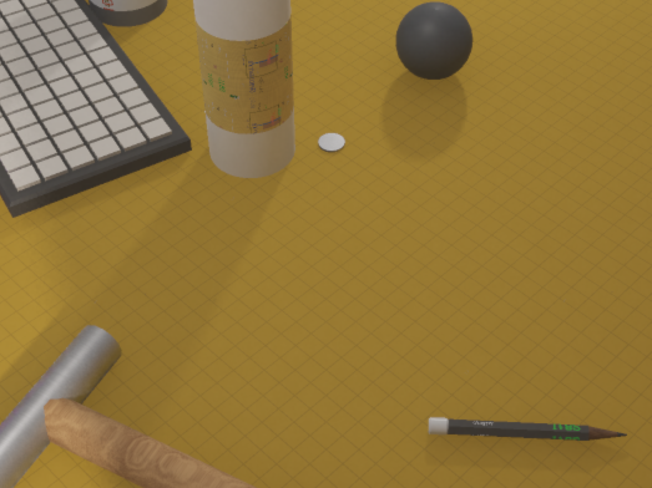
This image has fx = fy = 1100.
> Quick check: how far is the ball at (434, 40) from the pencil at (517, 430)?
roughly 12.0 inches
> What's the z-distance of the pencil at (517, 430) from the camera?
roughly 23.7 inches
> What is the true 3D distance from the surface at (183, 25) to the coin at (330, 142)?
roughly 7.2 inches
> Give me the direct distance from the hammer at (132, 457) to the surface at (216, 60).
roughly 10.0 inches
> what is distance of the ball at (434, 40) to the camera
roughly 30.7 inches
